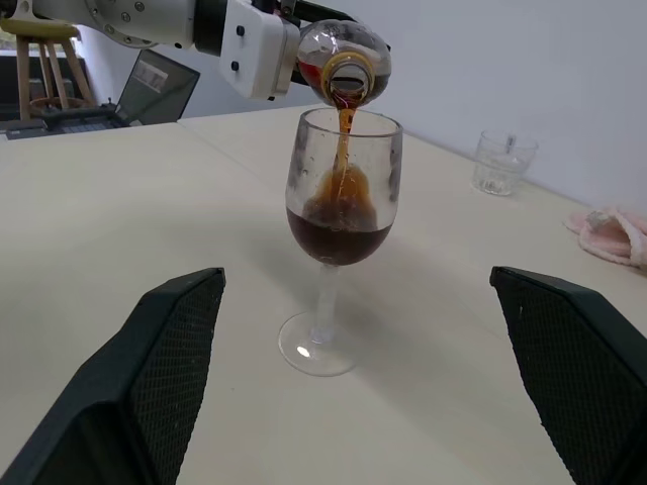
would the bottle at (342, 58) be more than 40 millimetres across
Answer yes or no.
Yes.
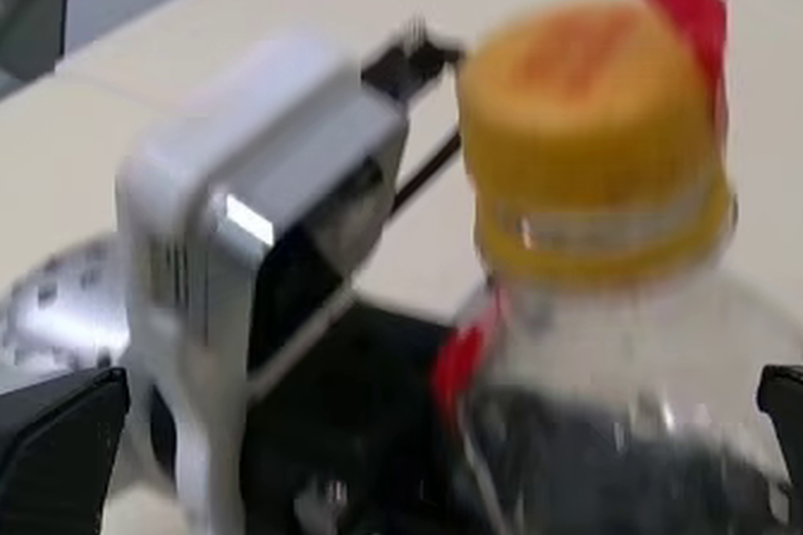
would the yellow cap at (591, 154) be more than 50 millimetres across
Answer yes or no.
No.
